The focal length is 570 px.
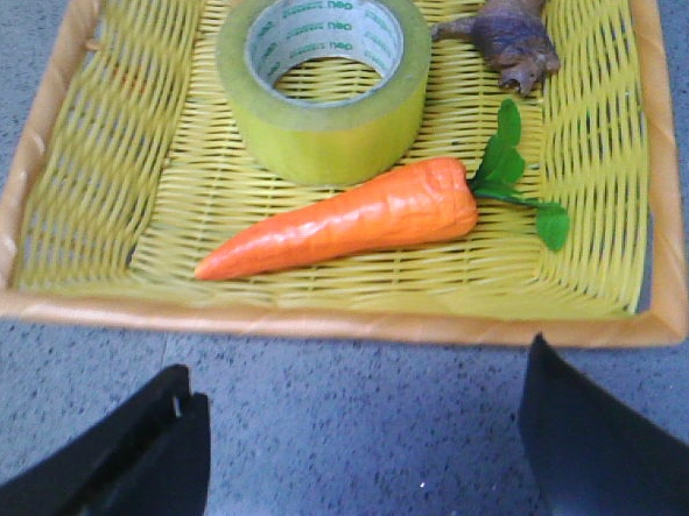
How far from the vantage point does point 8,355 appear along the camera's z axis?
0.976 feet

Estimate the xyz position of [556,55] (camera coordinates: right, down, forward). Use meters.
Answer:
(0.121, -0.115, 0.326)

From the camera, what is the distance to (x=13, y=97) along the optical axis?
14.10 inches

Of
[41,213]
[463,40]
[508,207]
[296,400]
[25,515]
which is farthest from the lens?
[463,40]

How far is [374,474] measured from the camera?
0.889 feet

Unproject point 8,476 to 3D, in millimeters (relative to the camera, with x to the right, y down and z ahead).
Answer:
(-158, 103, 276)

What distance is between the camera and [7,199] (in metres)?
0.249

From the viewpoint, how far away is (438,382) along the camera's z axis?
11.24 inches

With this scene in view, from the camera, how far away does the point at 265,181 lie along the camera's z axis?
0.319 meters

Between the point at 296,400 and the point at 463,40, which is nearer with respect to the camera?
the point at 296,400

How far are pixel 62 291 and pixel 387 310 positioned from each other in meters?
0.136

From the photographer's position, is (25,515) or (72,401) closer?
(25,515)

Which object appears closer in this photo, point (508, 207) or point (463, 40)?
point (508, 207)

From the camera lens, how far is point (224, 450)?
277mm

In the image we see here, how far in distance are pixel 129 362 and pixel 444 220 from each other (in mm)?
173

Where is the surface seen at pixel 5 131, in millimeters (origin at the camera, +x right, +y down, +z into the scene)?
(-204, -76, 348)

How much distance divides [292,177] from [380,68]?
89 millimetres

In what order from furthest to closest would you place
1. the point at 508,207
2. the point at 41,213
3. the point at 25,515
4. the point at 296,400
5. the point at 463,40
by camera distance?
the point at 463,40, the point at 508,207, the point at 296,400, the point at 41,213, the point at 25,515

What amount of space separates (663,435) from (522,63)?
282 millimetres

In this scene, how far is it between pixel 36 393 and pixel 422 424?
19.1cm

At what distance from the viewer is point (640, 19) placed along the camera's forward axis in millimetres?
281

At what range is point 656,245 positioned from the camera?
242mm

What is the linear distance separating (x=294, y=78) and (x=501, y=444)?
0.238m
